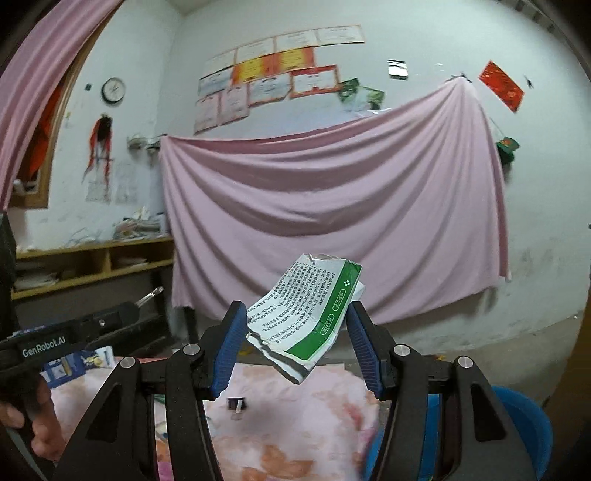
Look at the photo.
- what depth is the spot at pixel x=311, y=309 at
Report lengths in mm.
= 117
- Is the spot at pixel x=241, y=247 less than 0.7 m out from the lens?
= Nope.
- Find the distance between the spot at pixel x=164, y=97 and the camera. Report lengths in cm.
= 129.2
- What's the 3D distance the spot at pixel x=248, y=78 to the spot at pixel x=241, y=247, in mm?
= 1045
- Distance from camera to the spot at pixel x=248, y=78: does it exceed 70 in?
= Nope.
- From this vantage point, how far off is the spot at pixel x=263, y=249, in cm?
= 109.1
